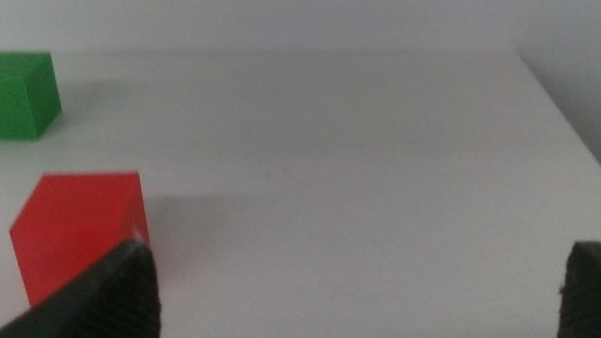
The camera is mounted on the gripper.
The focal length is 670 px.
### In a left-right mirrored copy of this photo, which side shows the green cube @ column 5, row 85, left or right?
right

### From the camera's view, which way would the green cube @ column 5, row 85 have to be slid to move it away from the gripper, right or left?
left

